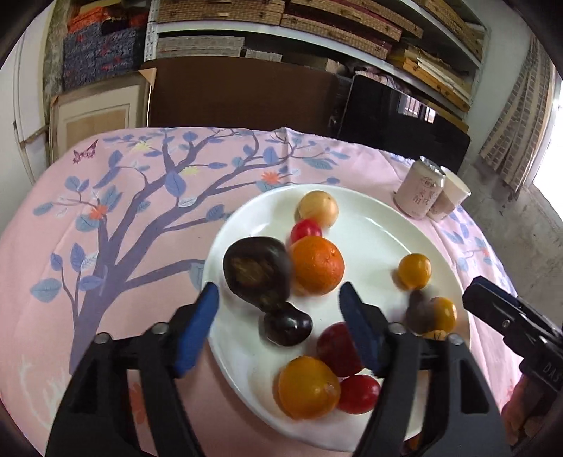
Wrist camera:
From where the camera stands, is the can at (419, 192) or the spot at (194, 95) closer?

Between the can at (419, 192) and the spot at (194, 95), the one that comes first in depth is the can at (419, 192).

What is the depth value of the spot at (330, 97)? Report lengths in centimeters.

The spot at (330, 97) has a depth from the camera of 84.9 cm.

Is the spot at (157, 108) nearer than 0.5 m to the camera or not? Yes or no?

No.

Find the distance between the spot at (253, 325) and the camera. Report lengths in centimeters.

From the lens, the spot at (253, 325) is about 14.2 cm away.

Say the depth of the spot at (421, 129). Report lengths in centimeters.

The camera is separated from the spot at (421, 129) by 88.3 cm.

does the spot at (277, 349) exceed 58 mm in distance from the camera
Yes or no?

Yes.

